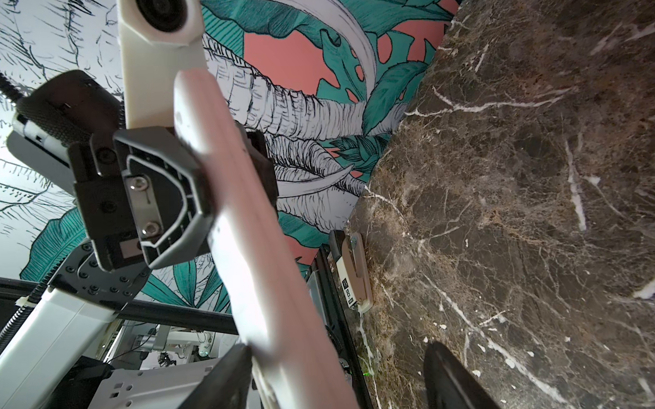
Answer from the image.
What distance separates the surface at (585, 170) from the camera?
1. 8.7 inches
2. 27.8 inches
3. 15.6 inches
1
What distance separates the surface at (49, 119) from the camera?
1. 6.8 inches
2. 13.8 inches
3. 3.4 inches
1
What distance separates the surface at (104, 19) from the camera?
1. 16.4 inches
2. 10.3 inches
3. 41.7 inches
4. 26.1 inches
1
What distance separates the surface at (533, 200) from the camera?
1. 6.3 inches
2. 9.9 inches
2
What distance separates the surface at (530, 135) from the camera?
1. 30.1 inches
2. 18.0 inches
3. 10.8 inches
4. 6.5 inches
3
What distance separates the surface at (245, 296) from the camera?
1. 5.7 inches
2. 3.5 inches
2
